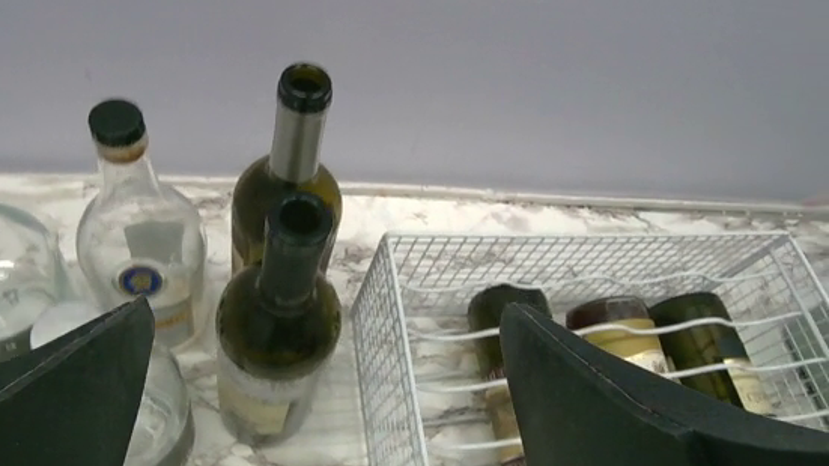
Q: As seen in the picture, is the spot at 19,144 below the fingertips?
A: no
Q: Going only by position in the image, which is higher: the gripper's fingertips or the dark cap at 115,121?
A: the dark cap at 115,121
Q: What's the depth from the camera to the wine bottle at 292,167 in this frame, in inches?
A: 13.5
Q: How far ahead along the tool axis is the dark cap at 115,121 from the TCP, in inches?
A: 6.7
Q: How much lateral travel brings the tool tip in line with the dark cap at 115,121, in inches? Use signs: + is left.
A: 4.7
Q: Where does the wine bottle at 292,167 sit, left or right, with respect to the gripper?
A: left
